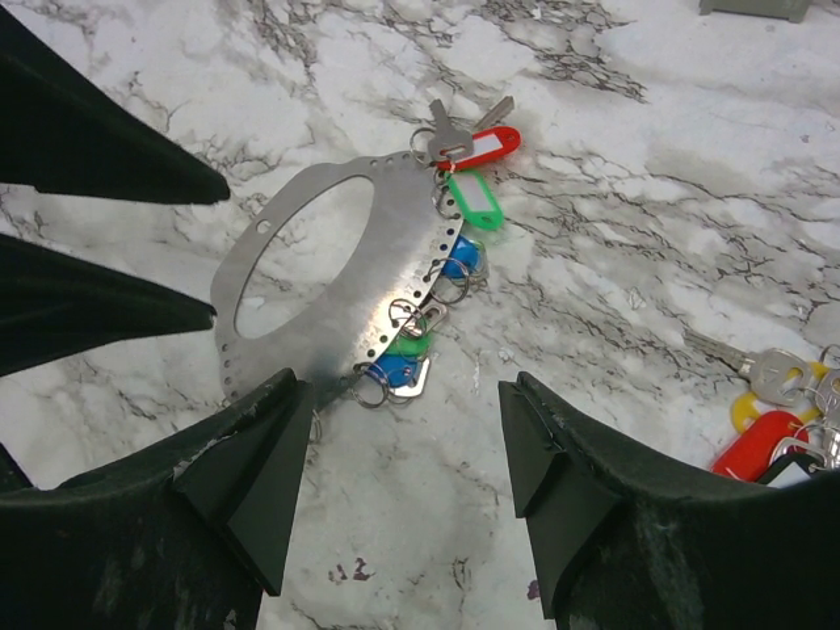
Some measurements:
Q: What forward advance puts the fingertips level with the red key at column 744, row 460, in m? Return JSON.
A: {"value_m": 0.012}
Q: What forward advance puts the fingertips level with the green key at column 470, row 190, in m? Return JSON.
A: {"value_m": 0.151}
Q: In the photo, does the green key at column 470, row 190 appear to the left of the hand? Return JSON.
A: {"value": false}
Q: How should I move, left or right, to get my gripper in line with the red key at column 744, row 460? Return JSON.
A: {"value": "right"}
